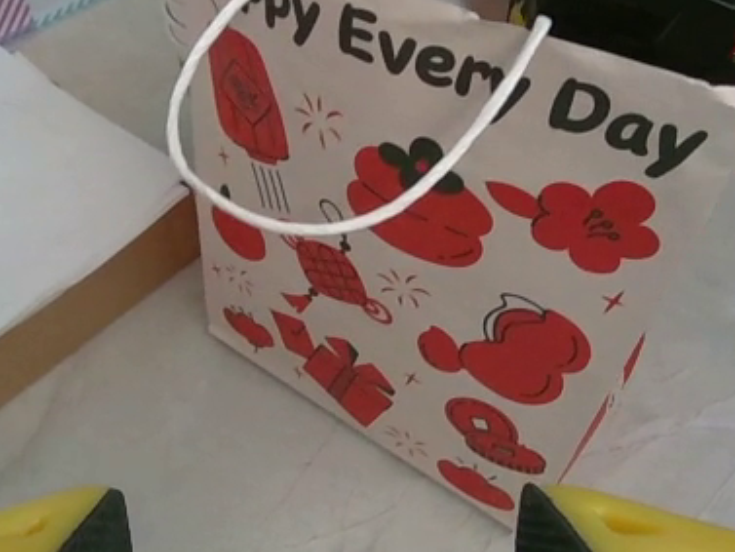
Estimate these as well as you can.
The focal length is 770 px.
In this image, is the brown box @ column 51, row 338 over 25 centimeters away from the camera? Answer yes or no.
yes
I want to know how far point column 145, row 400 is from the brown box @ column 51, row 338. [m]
approx. 0.065 meters
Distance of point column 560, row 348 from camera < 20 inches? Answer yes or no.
yes
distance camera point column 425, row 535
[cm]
approx. 40.2 centimeters
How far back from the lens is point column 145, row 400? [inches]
approx. 17.2 inches
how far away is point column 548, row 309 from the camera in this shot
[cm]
approx. 27.1 centimeters
